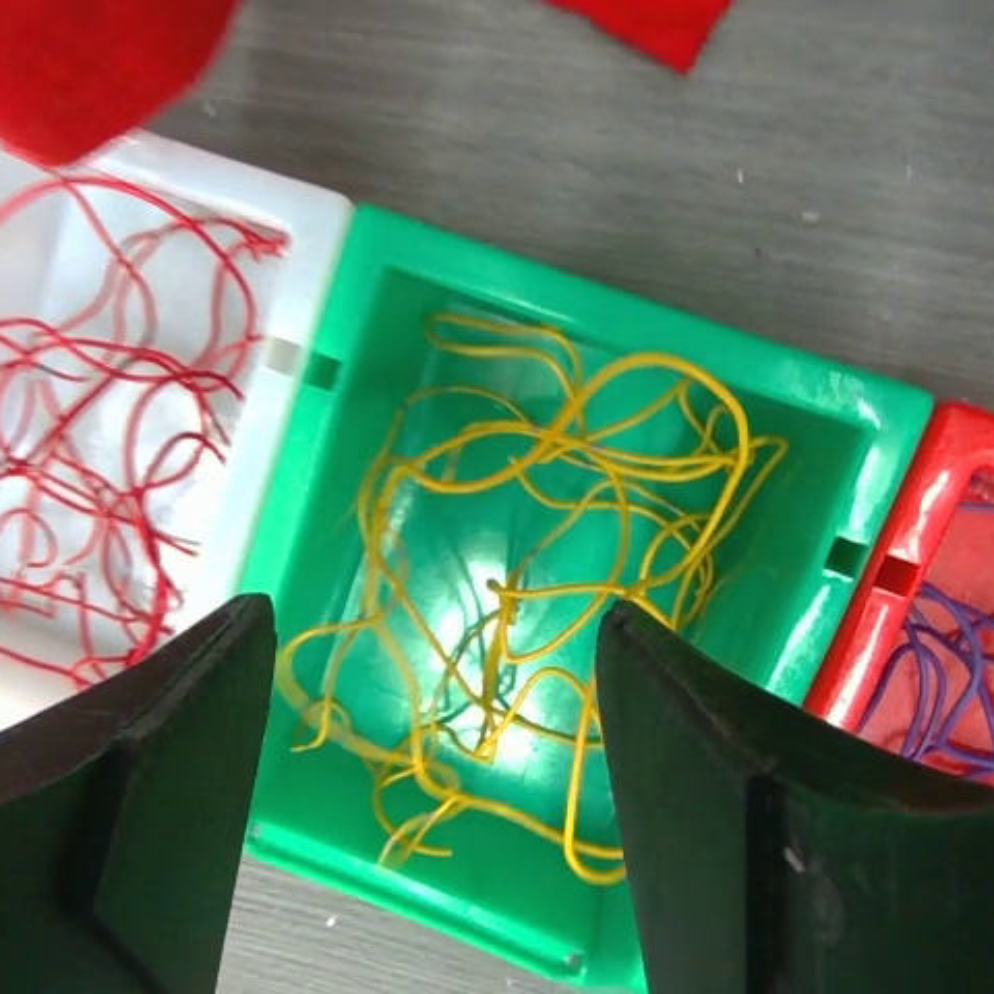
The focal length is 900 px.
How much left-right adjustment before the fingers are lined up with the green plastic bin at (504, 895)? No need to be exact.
2 centimetres to the right, more or less.

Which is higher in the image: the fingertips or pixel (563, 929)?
The fingertips are higher in the image.

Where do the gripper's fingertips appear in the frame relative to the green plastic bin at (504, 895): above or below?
The gripper's fingertips appear above the green plastic bin at (504, 895) in the frame.

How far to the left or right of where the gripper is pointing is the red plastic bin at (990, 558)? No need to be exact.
15 centimetres to the right, roughly.

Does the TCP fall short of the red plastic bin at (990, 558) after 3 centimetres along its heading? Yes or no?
yes

